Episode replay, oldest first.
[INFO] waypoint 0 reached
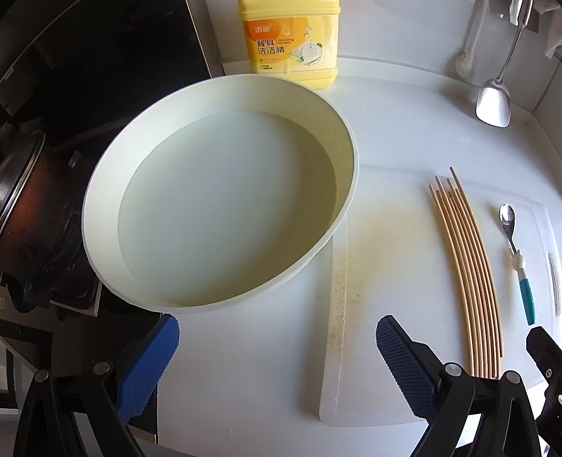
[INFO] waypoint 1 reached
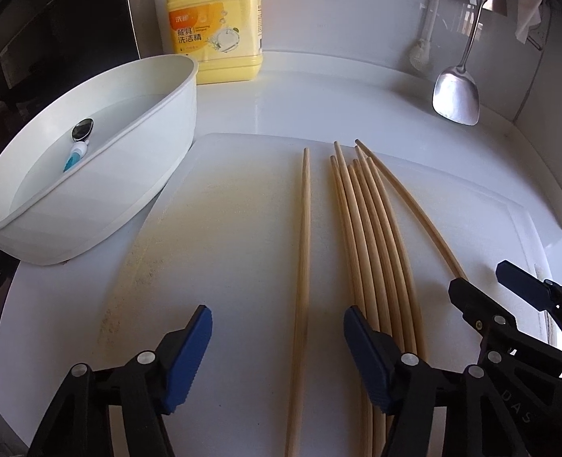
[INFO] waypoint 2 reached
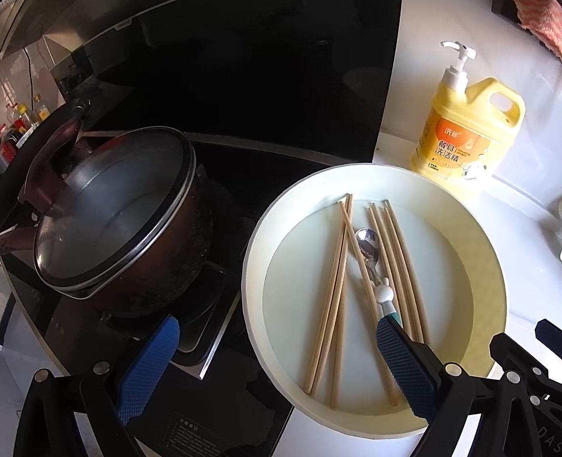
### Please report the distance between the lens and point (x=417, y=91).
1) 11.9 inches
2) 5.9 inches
1

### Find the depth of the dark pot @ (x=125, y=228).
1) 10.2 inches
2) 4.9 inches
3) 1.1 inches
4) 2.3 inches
1

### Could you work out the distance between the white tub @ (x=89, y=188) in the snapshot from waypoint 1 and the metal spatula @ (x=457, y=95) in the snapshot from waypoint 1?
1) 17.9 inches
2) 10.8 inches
1

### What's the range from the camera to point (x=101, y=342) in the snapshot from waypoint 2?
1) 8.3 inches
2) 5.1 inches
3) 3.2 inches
1

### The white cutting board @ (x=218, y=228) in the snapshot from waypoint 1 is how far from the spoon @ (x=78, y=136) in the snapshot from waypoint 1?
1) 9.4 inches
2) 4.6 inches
1

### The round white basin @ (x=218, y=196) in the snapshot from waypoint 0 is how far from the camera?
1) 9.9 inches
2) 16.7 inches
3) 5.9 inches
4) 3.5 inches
1

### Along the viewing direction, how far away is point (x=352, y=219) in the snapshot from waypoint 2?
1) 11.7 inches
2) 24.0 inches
1

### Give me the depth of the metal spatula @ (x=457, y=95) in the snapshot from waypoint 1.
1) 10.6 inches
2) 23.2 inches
1

